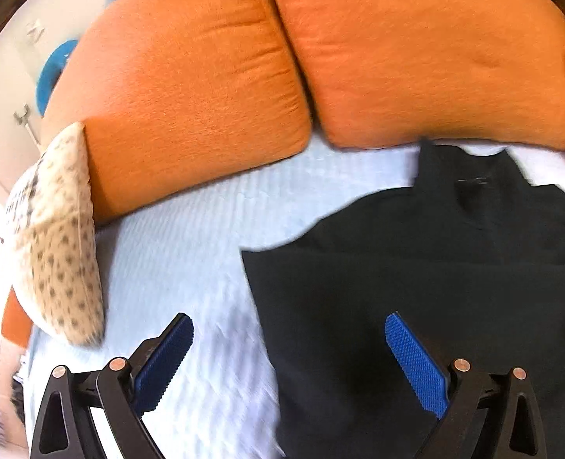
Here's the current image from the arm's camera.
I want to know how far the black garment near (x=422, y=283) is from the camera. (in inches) 6.4 in
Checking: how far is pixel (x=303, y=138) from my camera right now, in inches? 12.9 in
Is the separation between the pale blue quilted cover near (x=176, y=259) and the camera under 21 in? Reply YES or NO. YES
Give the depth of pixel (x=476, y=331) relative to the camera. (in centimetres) 12.3 cm
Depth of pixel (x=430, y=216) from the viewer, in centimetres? 18.9 cm
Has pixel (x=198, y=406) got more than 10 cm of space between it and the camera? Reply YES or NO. YES
